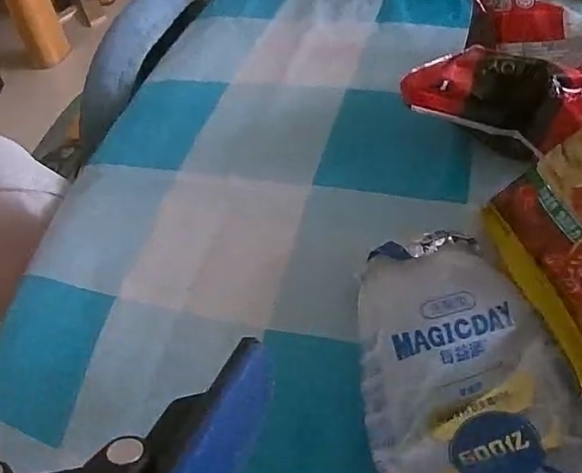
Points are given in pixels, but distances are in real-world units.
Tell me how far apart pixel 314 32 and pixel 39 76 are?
1.162 m

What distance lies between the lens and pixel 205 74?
24.6cm

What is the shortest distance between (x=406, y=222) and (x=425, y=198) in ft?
0.041

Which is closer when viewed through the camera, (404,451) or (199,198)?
(404,451)

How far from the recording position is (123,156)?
0.723 feet

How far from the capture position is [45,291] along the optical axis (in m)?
0.185

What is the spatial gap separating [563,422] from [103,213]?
0.576 ft

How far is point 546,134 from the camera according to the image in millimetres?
157

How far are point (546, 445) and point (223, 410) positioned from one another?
2.86 inches

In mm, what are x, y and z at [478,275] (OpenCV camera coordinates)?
(49, 11, 132)

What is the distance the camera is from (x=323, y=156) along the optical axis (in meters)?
0.199

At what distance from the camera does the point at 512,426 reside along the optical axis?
11.0 centimetres

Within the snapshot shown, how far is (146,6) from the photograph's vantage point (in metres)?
0.279

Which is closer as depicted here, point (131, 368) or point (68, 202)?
point (131, 368)

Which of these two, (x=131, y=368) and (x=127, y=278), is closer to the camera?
(x=131, y=368)

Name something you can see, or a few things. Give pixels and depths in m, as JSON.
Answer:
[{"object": "red wrapper", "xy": [511, 83], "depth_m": 0.158}, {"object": "blue-checked tablecloth", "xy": [235, 126], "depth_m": 0.217}, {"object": "white MAGICDAY bag", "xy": [476, 419], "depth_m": 0.114}]

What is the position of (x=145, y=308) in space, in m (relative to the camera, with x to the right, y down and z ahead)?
(-0.050, 0.024, 0.172)

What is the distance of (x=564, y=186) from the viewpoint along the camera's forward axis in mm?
134
